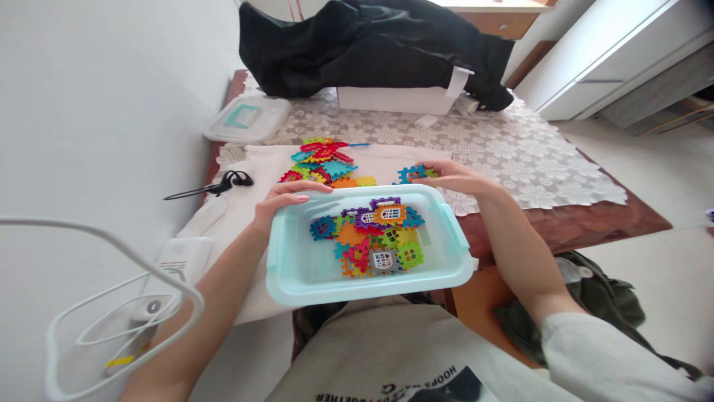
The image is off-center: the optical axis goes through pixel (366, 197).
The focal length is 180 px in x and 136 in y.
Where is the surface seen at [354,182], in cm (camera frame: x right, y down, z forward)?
(-2.5, -4.2, 37.7)

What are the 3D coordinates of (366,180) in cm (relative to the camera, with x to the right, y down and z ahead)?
(0.1, -5.4, 41.2)

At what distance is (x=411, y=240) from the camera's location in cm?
32.7

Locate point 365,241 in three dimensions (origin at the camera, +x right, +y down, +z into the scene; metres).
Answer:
(0.000, 0.095, 0.292)

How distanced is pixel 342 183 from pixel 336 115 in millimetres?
342

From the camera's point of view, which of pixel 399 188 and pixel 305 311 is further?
pixel 305 311

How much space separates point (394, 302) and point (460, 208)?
0.355m

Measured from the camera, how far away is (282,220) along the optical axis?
226 millimetres

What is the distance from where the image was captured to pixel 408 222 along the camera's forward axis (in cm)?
28.6

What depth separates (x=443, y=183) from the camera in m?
0.300

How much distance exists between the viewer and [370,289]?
0.190 meters

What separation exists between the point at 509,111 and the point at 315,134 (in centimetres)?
66.0

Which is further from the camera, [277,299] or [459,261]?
[459,261]

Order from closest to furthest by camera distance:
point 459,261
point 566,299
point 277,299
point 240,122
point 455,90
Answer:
1. point 277,299
2. point 459,261
3. point 566,299
4. point 455,90
5. point 240,122

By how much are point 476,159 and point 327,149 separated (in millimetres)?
392

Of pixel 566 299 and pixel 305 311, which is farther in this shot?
pixel 305 311

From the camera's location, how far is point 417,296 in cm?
50.6

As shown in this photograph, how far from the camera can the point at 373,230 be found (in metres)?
0.299

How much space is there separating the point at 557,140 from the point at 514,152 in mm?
186

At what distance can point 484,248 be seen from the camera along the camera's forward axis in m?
0.356

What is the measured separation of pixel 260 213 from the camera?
234 millimetres

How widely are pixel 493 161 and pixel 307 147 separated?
484mm

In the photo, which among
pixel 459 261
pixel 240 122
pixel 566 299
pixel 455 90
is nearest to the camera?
pixel 459 261
